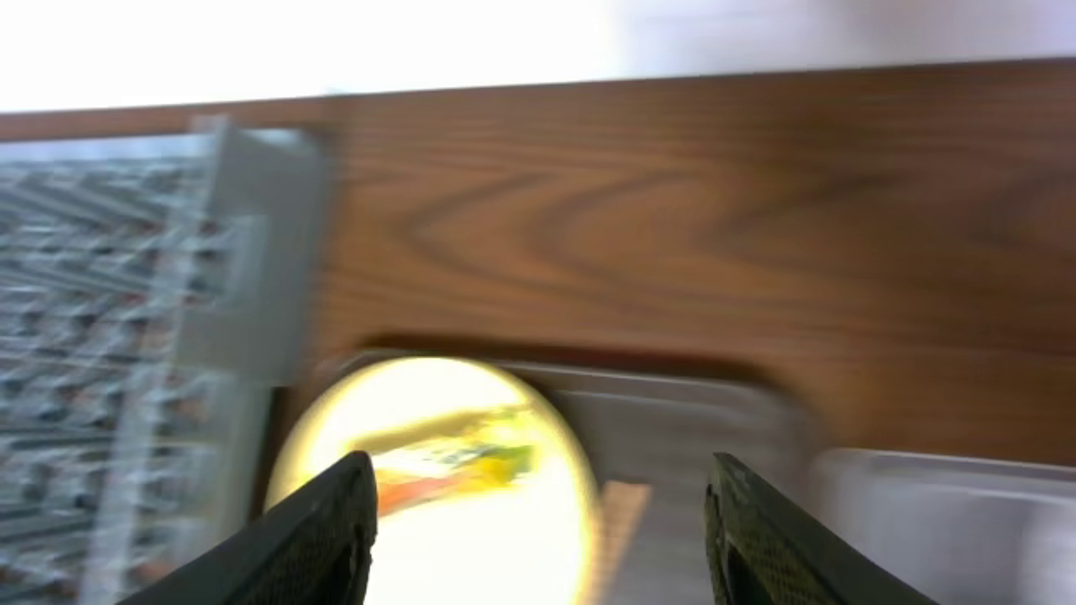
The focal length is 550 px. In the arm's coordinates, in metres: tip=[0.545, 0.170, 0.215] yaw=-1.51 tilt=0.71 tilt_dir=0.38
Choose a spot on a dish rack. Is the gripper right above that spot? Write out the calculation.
Dish rack: pixel (219, 249)
Going straight down, the gripper lands at: (639, 456)
Offset right in the image ≈ -0.235 m
Offset up in the image ≈ 0.116 m
Image right, in the arm's axes = (cos(yaw), sin(yaw)) = (cos(-1.51), sin(-1.51)) = (0.061, -0.998)
Image up, in the arm's axes = (-sin(yaw), cos(yaw)) = (0.998, 0.061)
Move = offset right × image right + offset up × image up = -0.235 × (0.061, -0.998) + 0.116 × (0.998, 0.061) = (0.101, 0.242) m
Goal = tip + move = (0.545, 0.170) + (0.101, 0.242) = (0.646, 0.412) m
Distance to move = √(0.101² + 0.242²) = 0.262 m
Lined up (within 0.02 m)? 0.262 ≥ 0.02, so no
